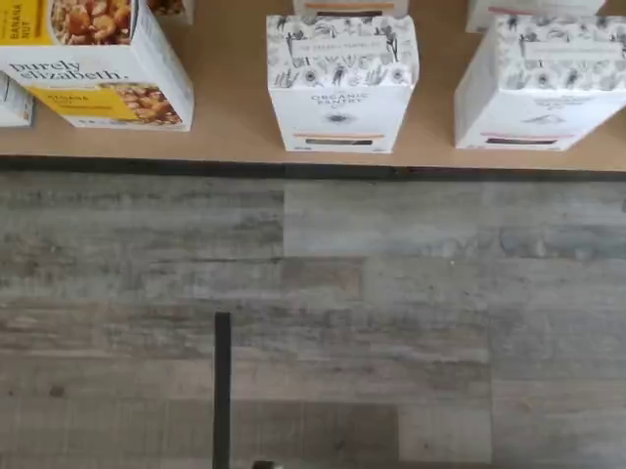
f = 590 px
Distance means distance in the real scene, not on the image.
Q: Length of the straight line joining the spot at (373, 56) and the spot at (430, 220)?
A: ~11 inches
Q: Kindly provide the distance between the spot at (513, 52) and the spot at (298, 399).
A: ~17 inches
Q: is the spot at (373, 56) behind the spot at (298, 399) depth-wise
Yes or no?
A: no
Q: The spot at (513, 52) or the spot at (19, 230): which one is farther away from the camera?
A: the spot at (19, 230)
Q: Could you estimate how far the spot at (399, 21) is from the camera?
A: ~19 inches
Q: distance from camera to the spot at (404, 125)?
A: ~26 inches
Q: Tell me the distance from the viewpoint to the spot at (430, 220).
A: ~28 inches
